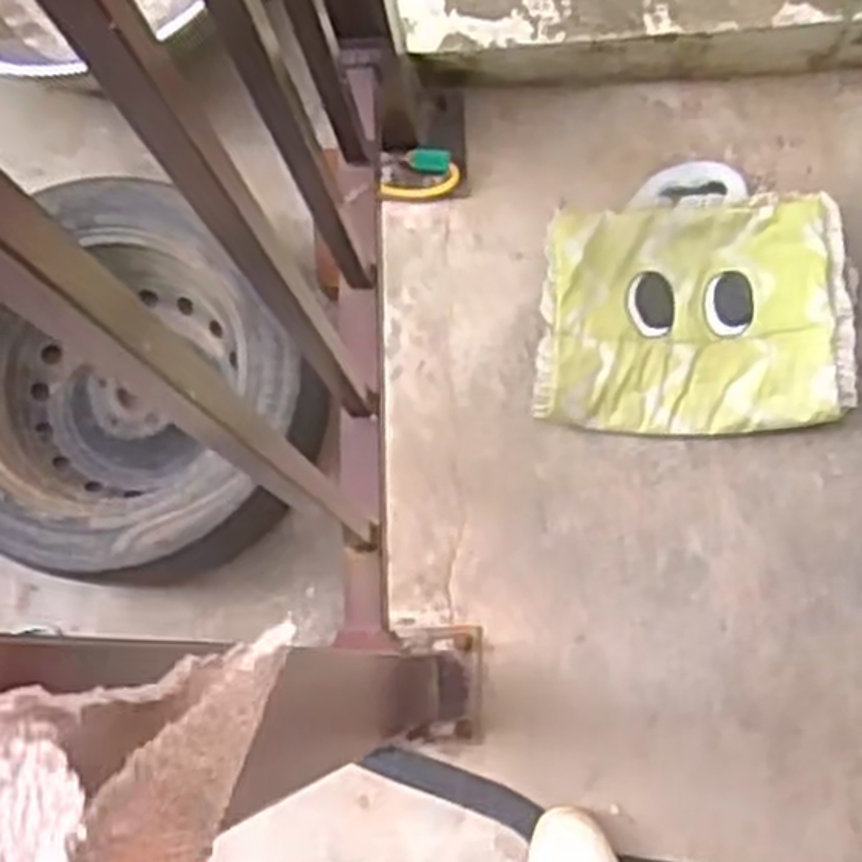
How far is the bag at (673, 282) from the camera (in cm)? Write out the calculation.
Endpoints: (540, 300), (856, 300)
True size ≈ 38.9 cm
Size in pixels = 856 - 540 = 316 px
Focal length ≈ 1140 px
Distance from the camera = focal length × true size / size in pixels = 1140 × 38.9 / 316 = 140.3 cm
